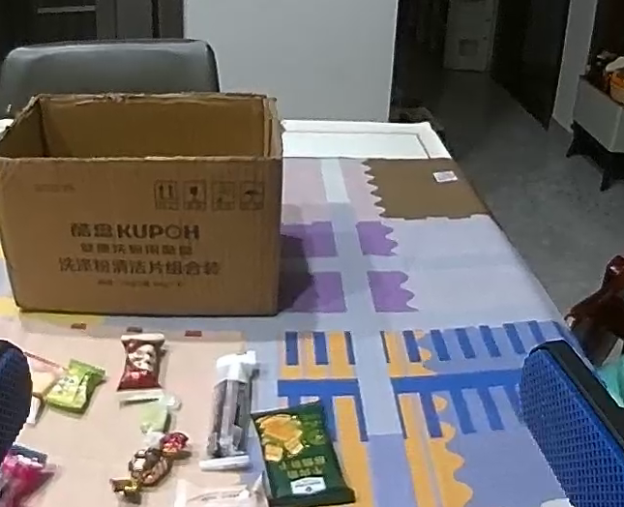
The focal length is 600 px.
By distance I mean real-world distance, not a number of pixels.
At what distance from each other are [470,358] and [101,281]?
12.37 inches

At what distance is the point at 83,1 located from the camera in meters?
3.205

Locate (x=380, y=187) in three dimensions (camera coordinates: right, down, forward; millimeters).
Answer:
(85, -81, 736)

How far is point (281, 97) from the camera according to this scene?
167.1cm

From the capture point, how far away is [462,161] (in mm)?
2557

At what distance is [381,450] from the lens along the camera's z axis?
0.404 meters

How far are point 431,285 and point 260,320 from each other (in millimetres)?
169

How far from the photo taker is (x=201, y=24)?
1.532 meters

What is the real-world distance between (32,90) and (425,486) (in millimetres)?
845

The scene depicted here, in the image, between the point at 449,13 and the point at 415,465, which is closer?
the point at 415,465

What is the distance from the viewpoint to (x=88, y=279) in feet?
1.565

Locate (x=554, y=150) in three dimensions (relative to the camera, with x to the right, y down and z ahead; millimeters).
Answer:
(1193, -471, 2724)

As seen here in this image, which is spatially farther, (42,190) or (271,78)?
(271,78)

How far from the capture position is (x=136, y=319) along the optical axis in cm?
50.3

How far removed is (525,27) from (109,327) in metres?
3.371

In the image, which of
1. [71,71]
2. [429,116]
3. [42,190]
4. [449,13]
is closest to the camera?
[42,190]

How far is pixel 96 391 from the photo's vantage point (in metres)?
0.430

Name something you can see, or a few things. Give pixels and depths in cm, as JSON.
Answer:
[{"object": "white tube", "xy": [229, 411], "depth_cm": 40.6}, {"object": "open cardboard box", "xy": [139, 218], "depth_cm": 44.6}, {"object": "red-pink packet", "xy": [7, 498], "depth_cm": 33.1}, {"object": "dark red candy", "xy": [139, 363], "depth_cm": 43.5}, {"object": "green candy", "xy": [74, 387], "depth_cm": 41.6}, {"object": "green chip bag", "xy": [302, 455], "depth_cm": 38.4}]
